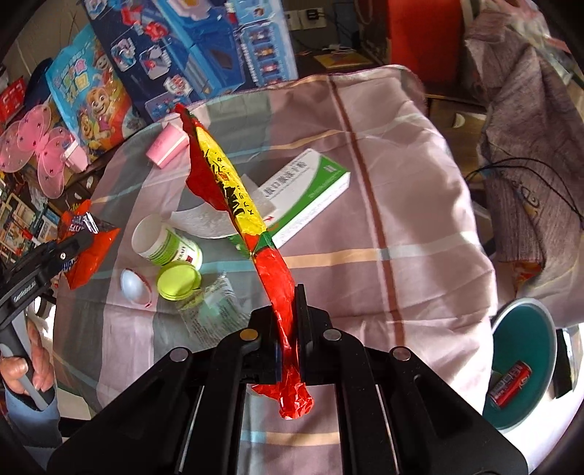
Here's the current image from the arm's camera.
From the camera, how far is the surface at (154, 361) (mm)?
223 millimetres

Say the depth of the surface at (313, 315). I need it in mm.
86 millimetres

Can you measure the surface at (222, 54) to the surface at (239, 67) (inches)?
2.0 inches

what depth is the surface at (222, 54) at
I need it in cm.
33.4 centimetres

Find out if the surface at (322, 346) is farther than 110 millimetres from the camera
no

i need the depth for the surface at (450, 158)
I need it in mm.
241 millimetres

